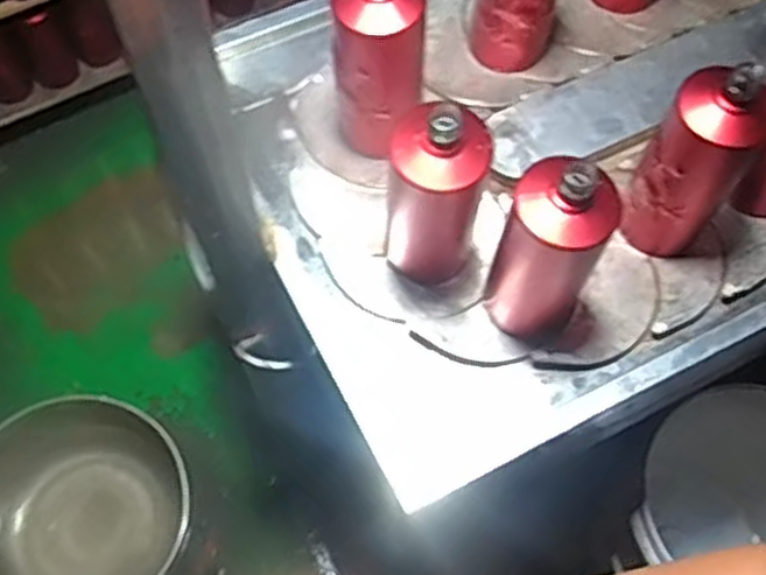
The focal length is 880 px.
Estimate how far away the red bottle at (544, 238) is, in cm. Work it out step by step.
Edges: (592, 164), (504, 333)
Actual size ~ 15.6 cm
Size in the image = sqrt((592 - 504)**2 + (333 - 164)**2) = 191 px
Depth = focal length * actual size / size in the image = 880 * 15.6 / 191 = 71.9 cm
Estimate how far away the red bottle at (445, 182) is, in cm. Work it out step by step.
Edges: (442, 101), (437, 286)
Actual size ~ 15.5 cm
Size in the image = sqrt((442 - 437)**2 + (286 - 101)**2) = 185 px
Depth = focal length * actual size / size in the image = 880 * 15.5 / 185 = 73.7 cm
